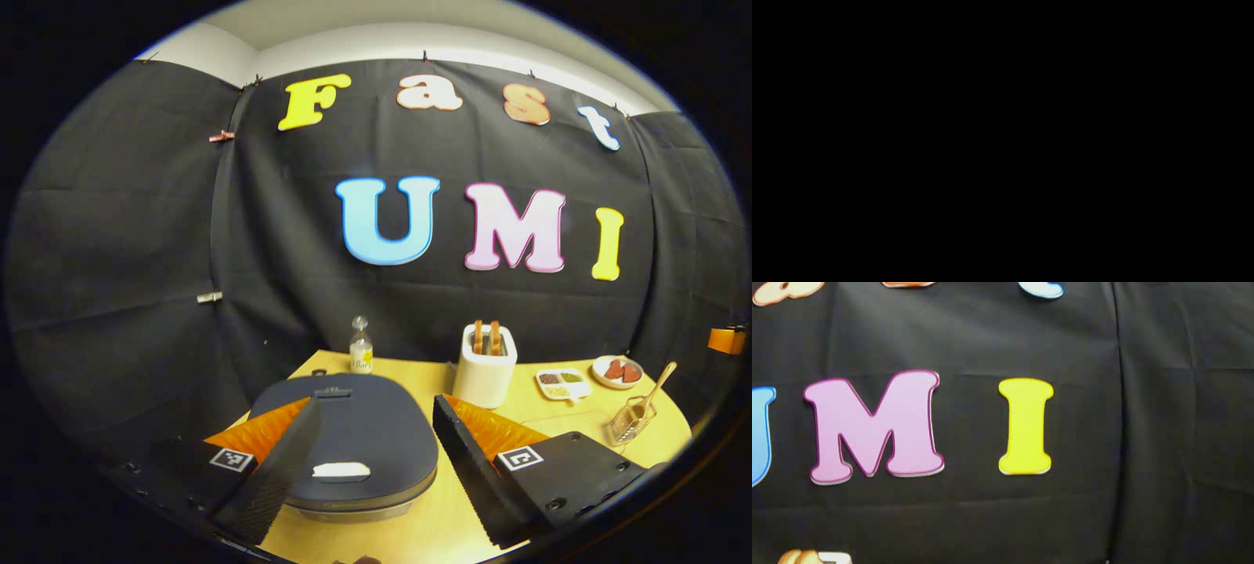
<question>camera-to-surface at 1061,419 minus camera-to-surface at 856,380 in inches? Reply in plain English.</question>
<answer>That's about 7.5 inches.</answer>
<question>From the camera, how far is the surface at 822,498 in inches? Reply in plain English.</question>
<answer>I'd say 26.5 inches.</answer>
<question>Give me the range from the camera to the surface at 821,428. I need it in inches. Reply in plain English.</question>
<answer>It's about 27.3 inches away.</answer>
<question>Could you work out the distance between the surface at 1061,419 and the surface at 1199,355 in inches? Reply in plain English.</question>
<answer>20.8 inches</answer>
<question>Checking: how far is the surface at 1199,355 from my camera right now in inches? Reply in plain English.</question>
<answer>Approximately 31.2 inches.</answer>
<question>camera to the surface at 985,512 distance pls
I need it in inches. Reply in plain English.</question>
<answer>It's 32.1 inches away.</answer>
<question>I want to know how far the surface at 985,512 is from the surface at 1179,351. I need it in inches. Reply in plain English.</question>
<answer>Around 33.5 inches, point to point.</answer>
<question>From this vantage point, how far off is the surface at 1179,351 in inches? Reply in plain English.</question>
<answer>I'd estimate 33.7 inches.</answer>
